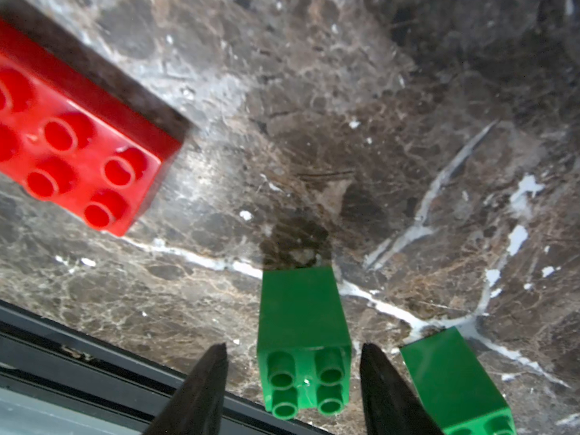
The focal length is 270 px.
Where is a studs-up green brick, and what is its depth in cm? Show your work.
Position in the image: (304, 339)
Endpoints: (257, 346), (350, 339)
Apparent size = sqrt((350 - 257)**2 + (346 - 339)**2) = 93 px
Actual size ~ 3.0 cm
Distance = focal length * actual size / apparent size = 270 * 3.0 / 93 = 8.7 cm
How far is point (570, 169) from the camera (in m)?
0.107
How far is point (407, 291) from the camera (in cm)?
12.9
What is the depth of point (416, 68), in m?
0.089
